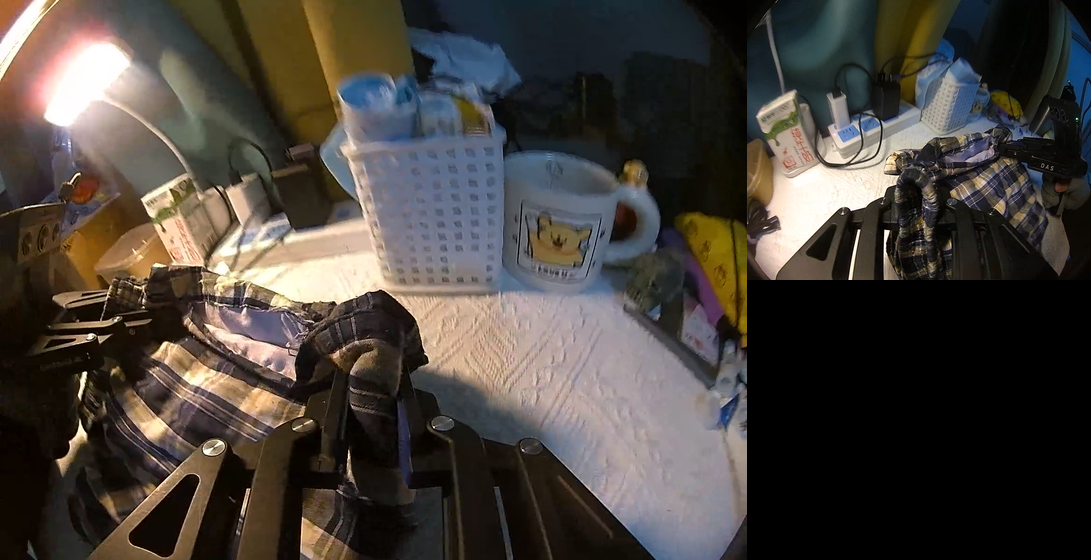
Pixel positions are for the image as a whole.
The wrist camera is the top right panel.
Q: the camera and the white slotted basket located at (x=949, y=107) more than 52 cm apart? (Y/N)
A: N
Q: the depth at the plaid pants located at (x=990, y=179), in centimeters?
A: about 14.5 cm
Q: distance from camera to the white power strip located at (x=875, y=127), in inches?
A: about 8.6 in
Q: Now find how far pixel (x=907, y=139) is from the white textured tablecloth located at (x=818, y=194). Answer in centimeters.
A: about 18.0 cm
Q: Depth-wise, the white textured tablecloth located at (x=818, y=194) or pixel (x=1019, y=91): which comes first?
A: the white textured tablecloth located at (x=818, y=194)
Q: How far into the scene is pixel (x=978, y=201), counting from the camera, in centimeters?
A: about 12.3 cm
